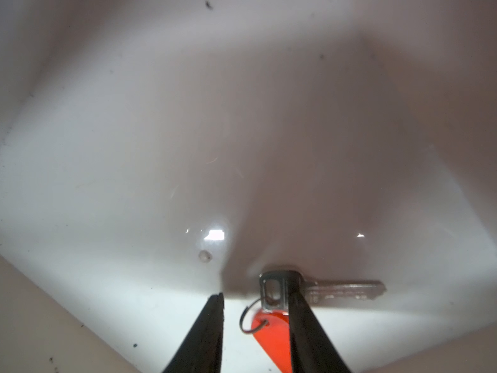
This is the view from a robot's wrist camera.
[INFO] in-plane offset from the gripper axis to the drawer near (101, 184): 3 inches to the left, then 2 inches up
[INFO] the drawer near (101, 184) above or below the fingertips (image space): above
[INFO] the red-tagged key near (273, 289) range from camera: 4 inches
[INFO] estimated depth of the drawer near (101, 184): 4 inches
